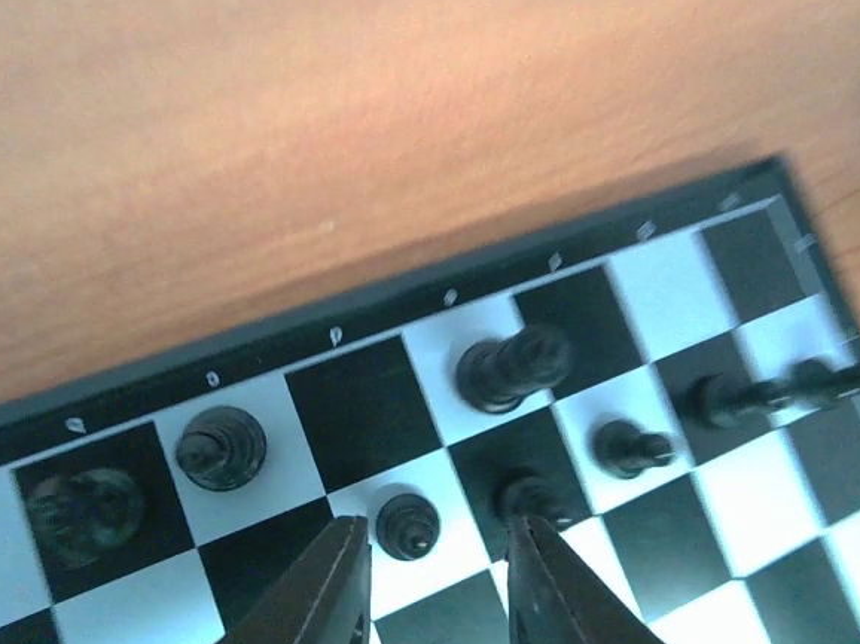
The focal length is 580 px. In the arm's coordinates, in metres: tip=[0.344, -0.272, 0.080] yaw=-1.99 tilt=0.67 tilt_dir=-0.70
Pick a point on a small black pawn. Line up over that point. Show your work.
Small black pawn: at (409, 522)
Where the gripper would land: (403, 529)
Offset right in the picture: about 0.001 m
Offset up in the picture: about 0.002 m
Picture right, in the arm's axes = (cos(yaw), sin(yaw)) = (cos(-1.99), sin(-1.99)) = (-0.407, -0.913)
Picture up, in the arm's axes = (-sin(yaw), cos(yaw)) = (0.913, -0.407)
Move = offset right * picture right + offset up * picture up = 0.001 * (-0.407, -0.913) + 0.002 * (0.913, -0.407) = (0.001, -0.002) m
Target = tip + move = (0.344, -0.272) + (0.001, -0.002) = (0.345, -0.274) m
Length of the move = sqrt(0.001^2 + (-0.002)^2) = 0.002 m
Lined up before moving (within 0.02 m)? 0.002 < 0.02, so yes
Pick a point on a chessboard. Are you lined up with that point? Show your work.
Chessboard: at (756, 542)
Where the gripper would land: (403, 529)
Offset right in the picture: about 0.100 m
Offset up in the picture: about -0.007 m
Picture right, in the arm's axes = (cos(yaw), sin(yaw)) = (cos(-1.99), sin(-1.99)) = (-0.407, -0.913)
Picture up, in the arm's axes = (-sin(yaw), cos(yaw)) = (0.913, -0.407)
Move = offset right * picture right + offset up * picture up = 0.100 * (-0.407, -0.913) + (-0.007) * (0.913, -0.407) = (-0.047, -0.088) m
Target = tip + move = (0.344, -0.272) + (-0.047, -0.088) = (0.297, -0.360) m
Length of the move = sqrt((-0.047)^2 + (-0.088)^2) = 0.100 m
Lined up (within 0.02 m)? 0.100 >= 0.02, so no
